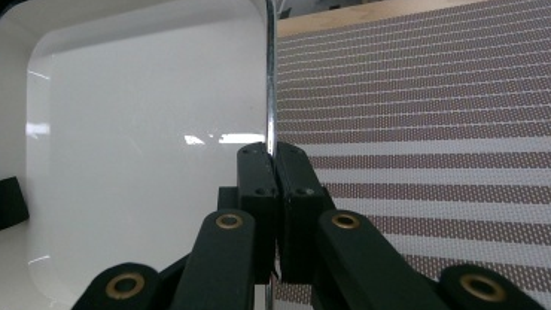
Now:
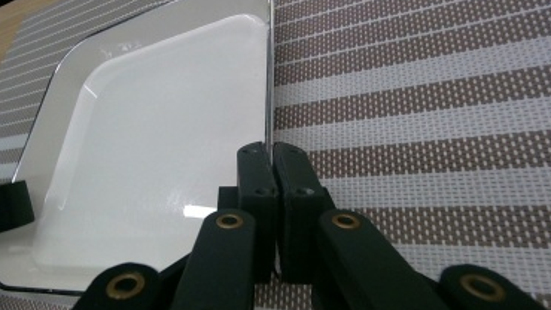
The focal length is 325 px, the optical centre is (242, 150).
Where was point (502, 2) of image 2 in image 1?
[500, 116]
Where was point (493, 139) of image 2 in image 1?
[494, 186]
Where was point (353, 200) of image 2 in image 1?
[413, 211]
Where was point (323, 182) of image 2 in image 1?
[393, 200]
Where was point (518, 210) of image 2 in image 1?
[507, 223]
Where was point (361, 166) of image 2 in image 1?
[417, 193]
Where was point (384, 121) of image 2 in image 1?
[431, 170]
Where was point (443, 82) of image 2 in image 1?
[466, 153]
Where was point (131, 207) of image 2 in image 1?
hidden
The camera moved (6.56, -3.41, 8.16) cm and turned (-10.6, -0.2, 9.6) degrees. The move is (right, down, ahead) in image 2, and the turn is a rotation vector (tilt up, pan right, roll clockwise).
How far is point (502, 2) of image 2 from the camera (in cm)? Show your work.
Same point in image 1: (500, 116)
Lens distortion: small
With the camera's turn undone = (500, 116) rotated by (10.6, 0.2, -9.6) degrees = (500, 7)
Parallax in y = 7 - 2 = 5 px, too small to triangulate
Estimated depth ≈ 11.7 cm
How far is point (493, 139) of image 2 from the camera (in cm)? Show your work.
Same point in image 1: (494, 186)
Lens distortion: small
With the camera's turn undone = (494, 186) rotated by (10.6, 0.2, -9.6) degrees = (495, 83)
Parallax in y = 83 - 139 = -56 px
Pixels from centre = 83 - 150 = -67 px
Depth = (focal length · move down - pixels from centre · move ahead) / parallax = (325 · (-3.41) - (-67) · 8.16) / (-56) = (-1108.25 - (-546.72)) / (-56) = -561.53 / (-56) = 10.0 cm
